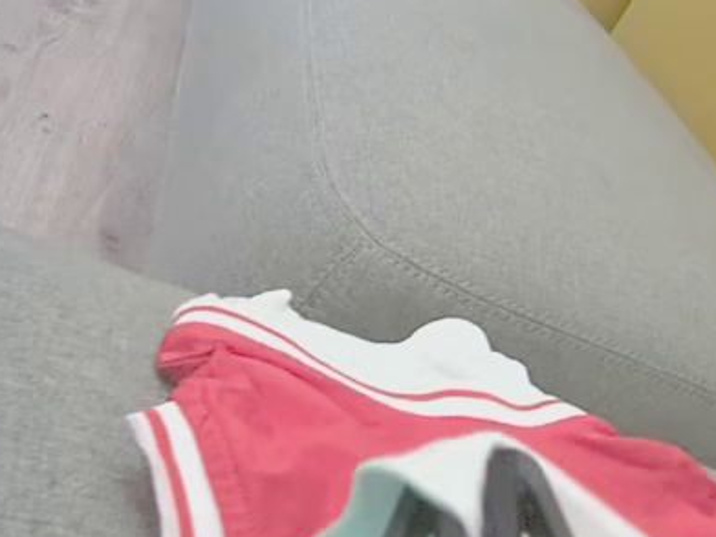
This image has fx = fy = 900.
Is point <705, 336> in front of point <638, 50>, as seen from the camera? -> Yes.
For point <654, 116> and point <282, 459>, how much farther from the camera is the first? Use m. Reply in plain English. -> The distance from the camera to point <654, 116> exceeds that to point <282, 459> by 0.754 meters.
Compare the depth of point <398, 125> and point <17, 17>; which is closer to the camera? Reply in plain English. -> Comparing how far point <398, 125> and point <17, 17> are from the camera, the nearer is point <398, 125>.
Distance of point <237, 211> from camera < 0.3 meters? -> No.
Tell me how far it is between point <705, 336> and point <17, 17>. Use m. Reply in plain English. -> As the crow flies, point <705, 336> to point <17, 17> is 1.003 meters.
